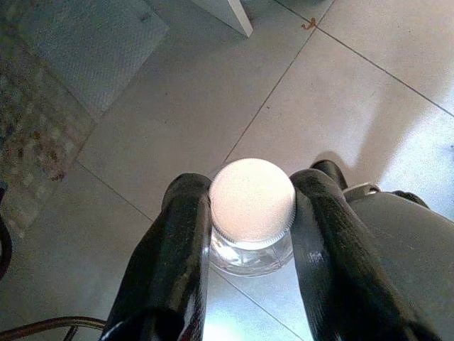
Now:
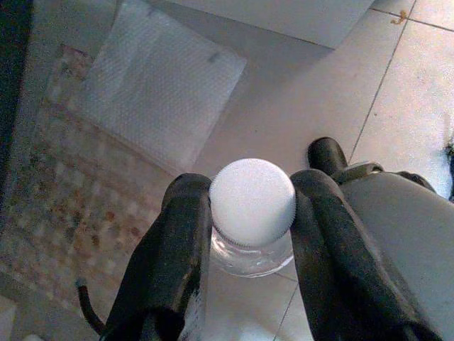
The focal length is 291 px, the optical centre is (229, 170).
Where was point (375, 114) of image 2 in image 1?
[268, 107]
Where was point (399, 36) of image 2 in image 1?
[305, 41]
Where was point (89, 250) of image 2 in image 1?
[13, 160]
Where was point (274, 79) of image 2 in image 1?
[190, 51]
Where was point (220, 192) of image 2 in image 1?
moved
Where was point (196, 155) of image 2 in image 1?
[114, 101]
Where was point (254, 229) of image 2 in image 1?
moved
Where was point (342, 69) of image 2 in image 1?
[249, 58]
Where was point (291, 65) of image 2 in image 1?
[206, 41]
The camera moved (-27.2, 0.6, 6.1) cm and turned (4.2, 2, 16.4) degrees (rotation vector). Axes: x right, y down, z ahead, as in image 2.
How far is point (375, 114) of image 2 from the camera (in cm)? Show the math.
Same point in image 1: (268, 107)
Lens distortion: small
Without the rotation = (268, 107) rotated by (-4.2, -2, -16.4) degrees = (241, 122)
Disparity in x = 241 - 375 = -134 px
Pixels from centre = 241 - 229 = 12 px
Depth = (focal length · move right - pixels from centre · move ahead) / disparity = (291 · (-27.2) - 12 · 6.1) / (-134) = (-7915.2 - 73.2) / (-134) = -7988.4 / (-134) = 59.6 cm
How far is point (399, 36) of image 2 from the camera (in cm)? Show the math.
Same point in image 1: (305, 41)
Lens distortion: small
Without the rotation = (305, 41) rotated by (-4.2, -2, -16.4) degrees = (257, 52)
Disparity in x = 257 - 399 = -142 px
Pixels from centre = 257 - 229 = 28 px
Depth = (focal length · move right - pixels from centre · move ahead) / disparity = (291 · (-27.2) - 28 · 6.1) / (-142) = (-7915.2 - 170.8) / (-142) = -8086 / (-142) = 56.9 cm
